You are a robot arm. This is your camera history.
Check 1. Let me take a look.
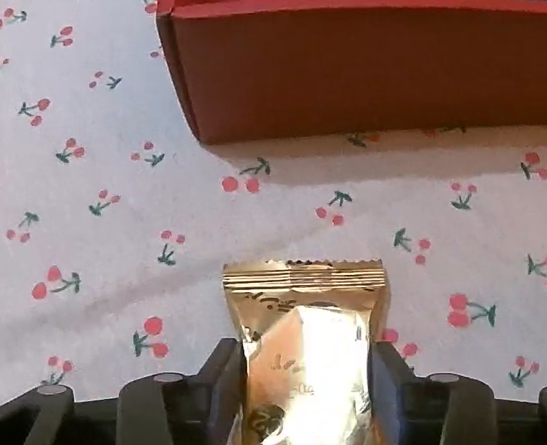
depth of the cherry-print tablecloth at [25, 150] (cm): 20.4
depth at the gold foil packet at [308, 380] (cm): 14.6
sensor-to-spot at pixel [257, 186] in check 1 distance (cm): 19.3
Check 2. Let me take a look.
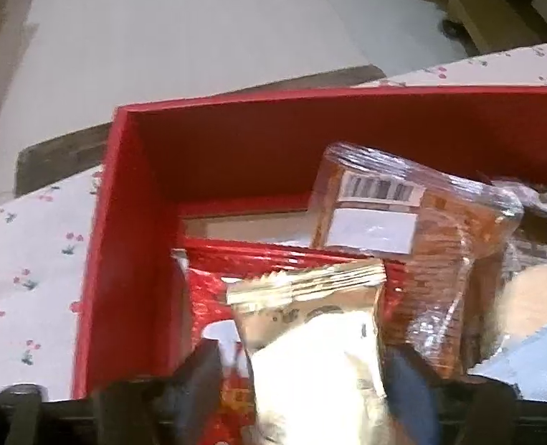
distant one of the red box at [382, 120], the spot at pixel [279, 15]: spot at pixel [279, 15]
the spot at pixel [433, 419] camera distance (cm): 9.7
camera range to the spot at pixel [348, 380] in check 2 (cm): 14.3
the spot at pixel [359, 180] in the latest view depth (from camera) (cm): 22.6
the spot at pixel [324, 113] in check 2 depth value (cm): 22.6
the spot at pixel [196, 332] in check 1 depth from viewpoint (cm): 17.3
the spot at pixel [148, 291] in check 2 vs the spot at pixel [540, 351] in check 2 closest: spot at pixel [540, 351] in check 2
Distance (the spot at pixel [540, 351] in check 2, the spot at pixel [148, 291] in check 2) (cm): 15.4
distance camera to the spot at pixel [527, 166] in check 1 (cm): 19.5
